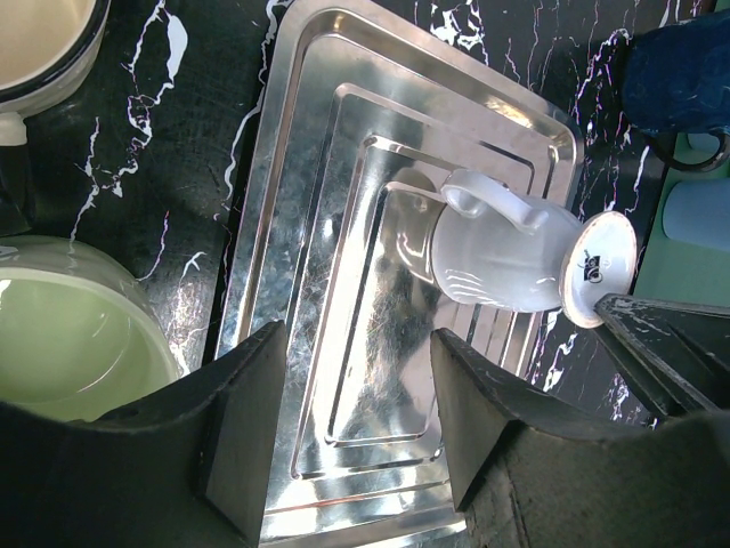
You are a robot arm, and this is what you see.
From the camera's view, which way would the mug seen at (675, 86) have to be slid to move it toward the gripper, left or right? Left
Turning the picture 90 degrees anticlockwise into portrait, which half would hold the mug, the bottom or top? Top
